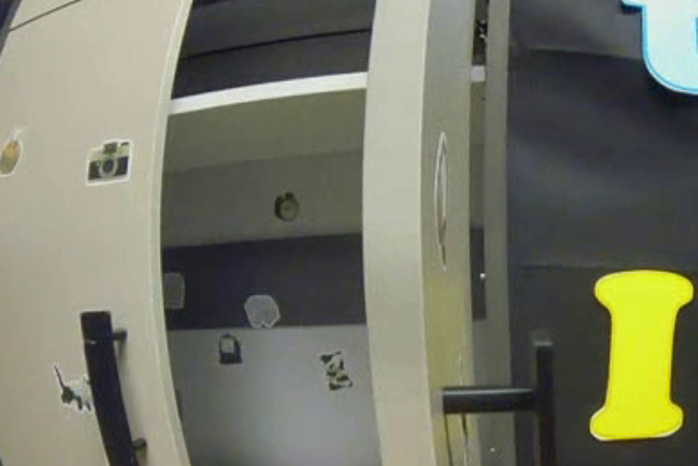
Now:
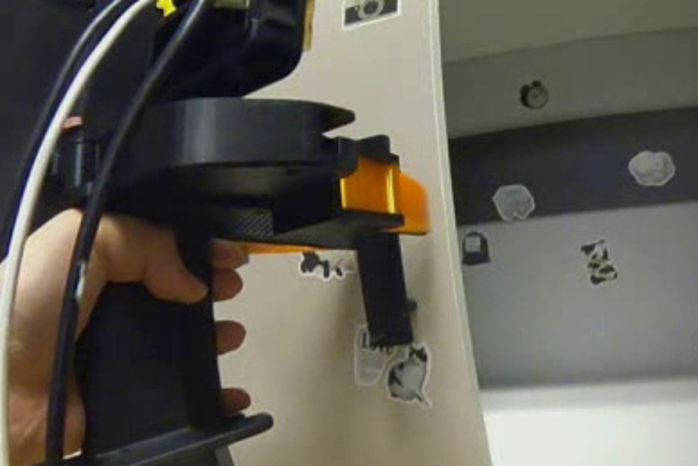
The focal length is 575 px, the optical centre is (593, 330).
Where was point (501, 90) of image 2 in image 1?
[258, 200]
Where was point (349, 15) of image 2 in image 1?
[92, 170]
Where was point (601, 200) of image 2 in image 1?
[337, 314]
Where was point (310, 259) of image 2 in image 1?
[66, 392]
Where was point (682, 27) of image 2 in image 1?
hidden
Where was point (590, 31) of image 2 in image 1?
[343, 148]
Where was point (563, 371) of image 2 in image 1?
[303, 463]
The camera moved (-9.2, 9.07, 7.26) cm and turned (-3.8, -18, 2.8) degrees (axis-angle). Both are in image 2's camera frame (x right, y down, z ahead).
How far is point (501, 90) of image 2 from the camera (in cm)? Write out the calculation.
Match in image 1: (258, 200)
Lens distortion: too large to triangulate
Depth ~ 53.0 cm
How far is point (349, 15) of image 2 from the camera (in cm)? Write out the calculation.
Match in image 1: (92, 170)
Lens distortion: too large to triangulate
Depth ~ 26.4 cm
